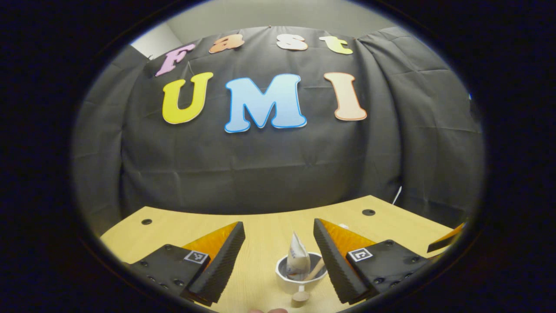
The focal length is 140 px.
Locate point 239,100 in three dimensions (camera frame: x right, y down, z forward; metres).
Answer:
(-0.210, -0.358, 0.674)

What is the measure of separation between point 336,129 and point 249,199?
64.0 centimetres

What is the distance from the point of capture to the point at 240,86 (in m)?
0.671

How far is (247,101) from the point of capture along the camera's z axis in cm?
67.6

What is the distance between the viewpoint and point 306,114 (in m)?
0.694

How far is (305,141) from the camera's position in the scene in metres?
0.698

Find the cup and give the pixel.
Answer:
(300,278)

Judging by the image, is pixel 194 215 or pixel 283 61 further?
pixel 283 61

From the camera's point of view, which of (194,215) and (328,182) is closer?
(194,215)

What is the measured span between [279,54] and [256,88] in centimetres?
37.8

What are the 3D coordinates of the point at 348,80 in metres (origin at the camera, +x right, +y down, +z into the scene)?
(0.460, -0.575, 0.684)

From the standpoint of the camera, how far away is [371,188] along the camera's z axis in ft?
2.438

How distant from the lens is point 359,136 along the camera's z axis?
0.709m

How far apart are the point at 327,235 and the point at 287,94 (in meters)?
0.755

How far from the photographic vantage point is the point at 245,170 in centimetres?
68.5

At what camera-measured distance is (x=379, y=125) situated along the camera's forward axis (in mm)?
709

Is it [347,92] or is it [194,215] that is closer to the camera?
[194,215]

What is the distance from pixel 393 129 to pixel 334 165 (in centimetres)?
59.1
